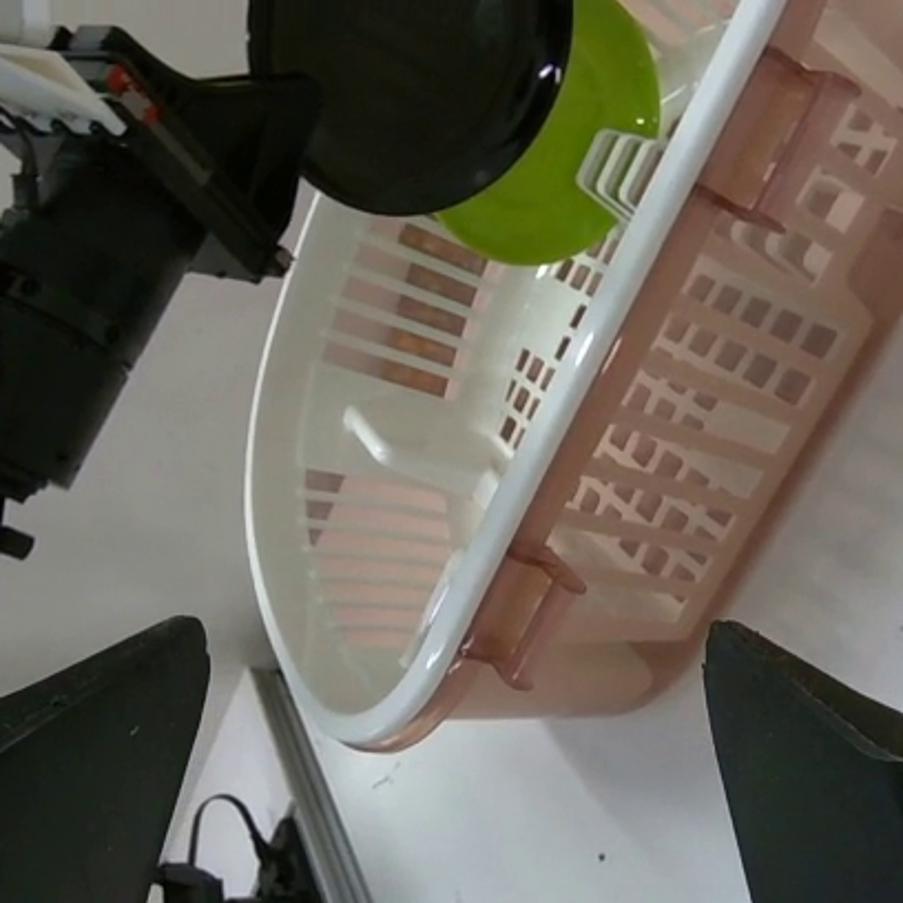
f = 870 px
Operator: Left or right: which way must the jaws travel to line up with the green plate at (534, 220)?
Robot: Right.
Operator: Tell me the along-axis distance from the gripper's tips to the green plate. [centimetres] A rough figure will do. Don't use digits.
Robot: Thirty-eight centimetres.
